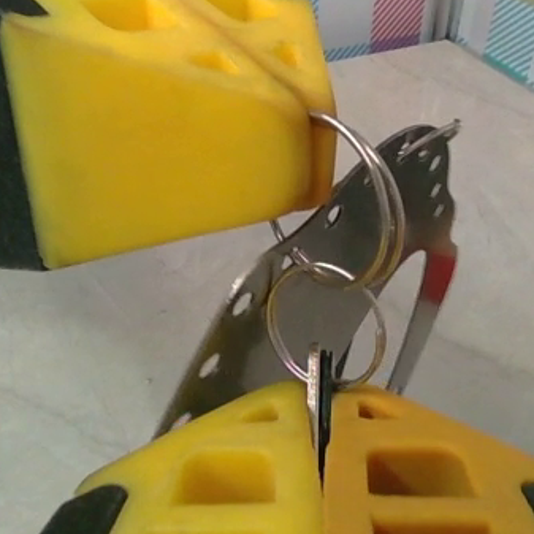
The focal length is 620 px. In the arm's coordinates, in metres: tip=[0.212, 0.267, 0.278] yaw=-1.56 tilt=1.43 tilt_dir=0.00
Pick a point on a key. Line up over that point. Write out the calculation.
Key: pixel (317, 381)
Where the gripper would land: below the image
Offset right in the image ~ -0.001 m
Offset up in the image ~ 0.000 m
Image right, in the arm's axes = (cos(yaw), sin(yaw)) = (cos(-1.56), sin(-1.56)) = (0.011, -1.000)
Image up, in the arm's axes = (-sin(yaw), cos(yaw)) = (1.000, 0.011)
Move = offset right * image right + offset up * image up = -0.001 * (0.011, -1.000) + 0.000 * (1.000, 0.011) = (0.000, 0.001) m
Goal = tip + move = (0.212, 0.267) + (0.000, 0.001) = (0.212, 0.268) m
Distance to move = sqrt(0.000**2 + 0.001**2) = 0.001 m
Already lined up (within 0.02 m)? 0.001 < 0.02, so yes
